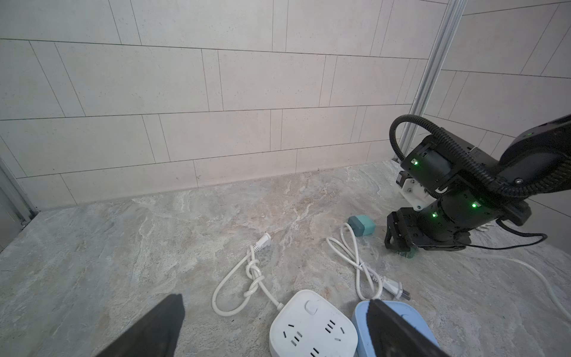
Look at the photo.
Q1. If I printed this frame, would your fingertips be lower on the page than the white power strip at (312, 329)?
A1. no

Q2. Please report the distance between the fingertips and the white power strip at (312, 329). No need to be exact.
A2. 21 centimetres

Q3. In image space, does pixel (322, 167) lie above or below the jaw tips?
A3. above

